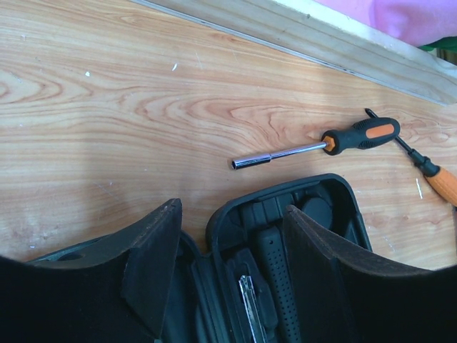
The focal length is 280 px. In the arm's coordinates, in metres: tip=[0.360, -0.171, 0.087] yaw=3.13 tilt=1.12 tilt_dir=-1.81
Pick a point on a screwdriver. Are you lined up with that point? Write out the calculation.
Screwdriver: at (368, 133)
Going straight down, the gripper lands at: (191, 213)
Error right in the picture ≈ 0.167 m
Error up in the picture ≈ 0.084 m
Picture right, in the arm's axes = (cos(yaw), sin(yaw)) = (cos(3.13), sin(3.13)) = (-1.000, 0.012)
Picture up, in the arm's axes = (-sin(yaw), cos(yaw)) = (-0.012, -1.000)
Move = error right * picture right + error up * picture up = 0.167 * (-1.000, 0.012) + 0.084 * (-0.012, -1.000) = (-0.168, -0.082) m
New position = tip + move = (0.360, -0.171) + (-0.168, -0.082) = (0.192, -0.253) m
Distance to move = sqrt((-0.168)^2 + (-0.082)^2) = 0.187 m
Lined up (within 0.02 m)? 0.187 >= 0.02, so no
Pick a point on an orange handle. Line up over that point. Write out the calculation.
Orange handle: at (443, 182)
Going straight down, the gripper lands at: (191, 213)
Error right in the picture ≈ 0.308 m
Error up in the picture ≈ 0.050 m
Picture right, in the arm's axes = (cos(yaw), sin(yaw)) = (cos(3.13), sin(3.13)) = (-1.000, 0.012)
Picture up, in the arm's axes = (-sin(yaw), cos(yaw)) = (-0.012, -1.000)
Move = error right * picture right + error up * picture up = 0.308 * (-1.000, 0.012) + 0.050 * (-0.012, -1.000) = (-0.309, -0.046) m
New position = tip + move = (0.360, -0.171) + (-0.309, -0.046) = (0.051, -0.217) m
Distance to move = sqrt((-0.309)^2 + (-0.046)^2) = 0.312 m
Already lined up (within 0.02 m)? 0.312 >= 0.02, so no
